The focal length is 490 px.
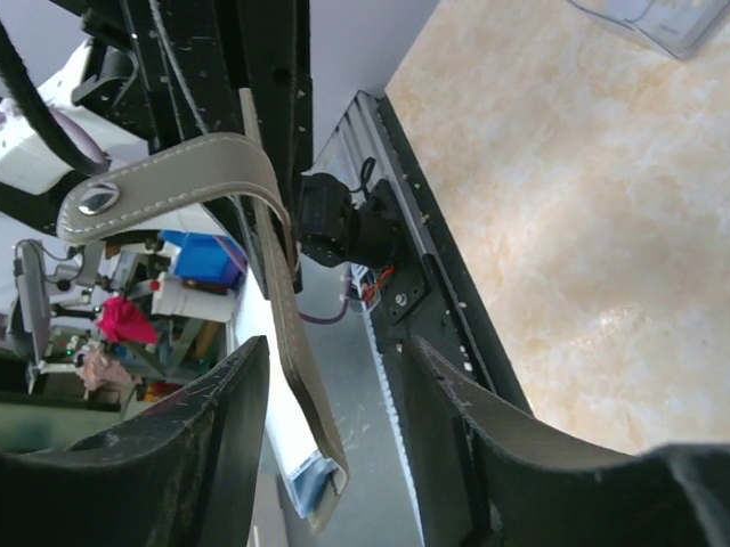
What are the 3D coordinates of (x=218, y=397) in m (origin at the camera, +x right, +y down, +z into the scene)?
(-0.028, 0.024, 0.093)

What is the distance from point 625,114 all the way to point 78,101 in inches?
15.44

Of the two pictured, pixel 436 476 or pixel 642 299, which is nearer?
pixel 436 476

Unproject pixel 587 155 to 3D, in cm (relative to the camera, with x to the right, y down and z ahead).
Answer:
(18.1, -9.6, 40.5)

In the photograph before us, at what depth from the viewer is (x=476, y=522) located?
0.07 metres

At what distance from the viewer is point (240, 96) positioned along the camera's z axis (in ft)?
0.60

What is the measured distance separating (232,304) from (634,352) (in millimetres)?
878

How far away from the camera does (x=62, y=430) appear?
13.817 feet

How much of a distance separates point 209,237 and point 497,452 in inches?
39.25

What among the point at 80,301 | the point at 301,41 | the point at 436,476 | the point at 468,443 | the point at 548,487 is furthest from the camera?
the point at 80,301

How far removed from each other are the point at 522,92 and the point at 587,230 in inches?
6.75

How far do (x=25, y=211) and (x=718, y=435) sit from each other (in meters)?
0.56

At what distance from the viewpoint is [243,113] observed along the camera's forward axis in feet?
0.60

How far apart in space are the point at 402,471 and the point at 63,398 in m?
4.59

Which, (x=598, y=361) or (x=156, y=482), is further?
(x=598, y=361)

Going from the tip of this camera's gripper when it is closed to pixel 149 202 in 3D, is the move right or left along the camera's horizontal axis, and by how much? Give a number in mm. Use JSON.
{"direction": "left", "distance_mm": 50}

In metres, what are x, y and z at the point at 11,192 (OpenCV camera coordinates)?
(-0.314, -0.072, 0.424)

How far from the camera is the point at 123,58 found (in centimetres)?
28.7

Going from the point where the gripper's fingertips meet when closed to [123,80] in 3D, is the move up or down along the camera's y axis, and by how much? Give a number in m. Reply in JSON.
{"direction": "up", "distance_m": 0.136}

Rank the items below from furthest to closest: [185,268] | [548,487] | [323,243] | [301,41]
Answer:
[185,268] → [323,243] → [301,41] → [548,487]

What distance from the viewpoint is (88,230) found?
132 mm

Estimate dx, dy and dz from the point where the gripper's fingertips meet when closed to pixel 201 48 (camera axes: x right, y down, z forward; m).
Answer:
(-0.049, -0.102, 0.024)

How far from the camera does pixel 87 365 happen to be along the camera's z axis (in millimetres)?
3080

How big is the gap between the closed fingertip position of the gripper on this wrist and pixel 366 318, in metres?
0.48

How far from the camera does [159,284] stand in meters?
1.02

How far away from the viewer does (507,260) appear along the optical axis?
1.490 feet

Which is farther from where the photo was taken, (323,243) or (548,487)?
(323,243)
